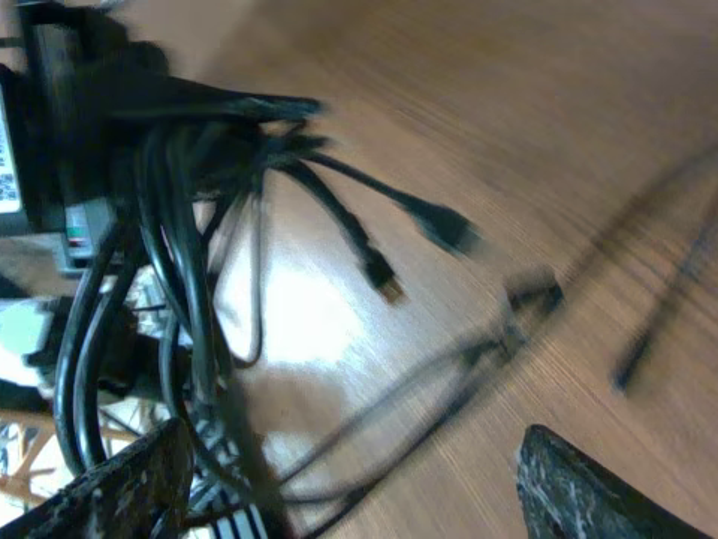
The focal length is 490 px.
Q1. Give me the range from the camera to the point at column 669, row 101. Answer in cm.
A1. 34.1 cm

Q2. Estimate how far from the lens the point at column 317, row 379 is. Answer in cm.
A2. 44.0 cm

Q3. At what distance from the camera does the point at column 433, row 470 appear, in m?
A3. 0.343 m

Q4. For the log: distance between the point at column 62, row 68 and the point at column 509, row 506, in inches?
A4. 12.9 in

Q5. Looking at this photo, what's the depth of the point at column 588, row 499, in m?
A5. 0.067 m

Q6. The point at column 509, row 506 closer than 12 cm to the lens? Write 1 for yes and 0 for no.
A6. 0

